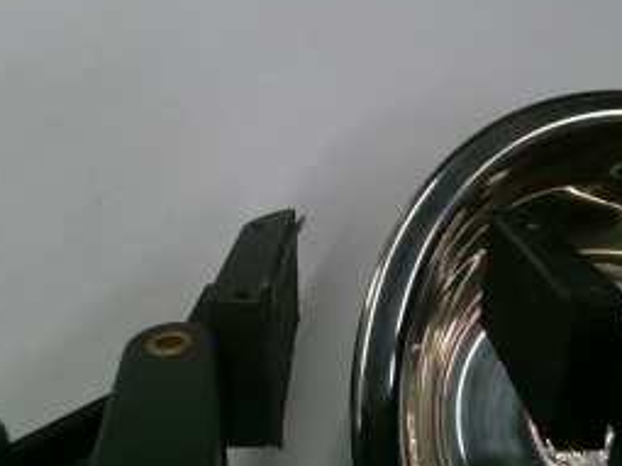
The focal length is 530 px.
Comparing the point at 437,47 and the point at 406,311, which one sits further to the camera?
the point at 437,47

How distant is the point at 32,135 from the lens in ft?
0.468

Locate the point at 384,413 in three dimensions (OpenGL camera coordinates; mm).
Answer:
(12, -30, -88)

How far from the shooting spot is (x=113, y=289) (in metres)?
0.131

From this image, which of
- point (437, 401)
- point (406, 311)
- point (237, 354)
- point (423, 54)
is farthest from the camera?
point (423, 54)

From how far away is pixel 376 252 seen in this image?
0.142 m

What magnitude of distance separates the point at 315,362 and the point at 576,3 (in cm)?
15.8

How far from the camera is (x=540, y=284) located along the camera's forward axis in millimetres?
77

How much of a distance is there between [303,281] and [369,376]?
48 mm

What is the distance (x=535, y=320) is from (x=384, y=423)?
2.9 centimetres

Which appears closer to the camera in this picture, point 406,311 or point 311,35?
point 406,311

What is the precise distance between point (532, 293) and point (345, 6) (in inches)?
4.94

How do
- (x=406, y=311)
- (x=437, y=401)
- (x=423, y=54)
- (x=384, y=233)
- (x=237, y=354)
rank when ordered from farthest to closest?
1. (x=423, y=54)
2. (x=384, y=233)
3. (x=437, y=401)
4. (x=406, y=311)
5. (x=237, y=354)

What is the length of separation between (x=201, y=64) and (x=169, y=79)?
1.0cm

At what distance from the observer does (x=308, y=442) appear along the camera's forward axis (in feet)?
0.409

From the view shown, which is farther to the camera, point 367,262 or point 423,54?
point 423,54

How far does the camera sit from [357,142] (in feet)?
0.502

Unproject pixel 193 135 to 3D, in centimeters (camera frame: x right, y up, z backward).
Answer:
(-3.2, 2.7, -14.8)

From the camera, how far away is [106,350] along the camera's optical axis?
0.127 m

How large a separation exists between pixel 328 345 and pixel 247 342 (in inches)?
2.41

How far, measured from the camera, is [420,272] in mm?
89

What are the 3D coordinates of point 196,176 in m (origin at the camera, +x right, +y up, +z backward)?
(-0.030, 0.015, -0.144)

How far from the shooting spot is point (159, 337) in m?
0.072
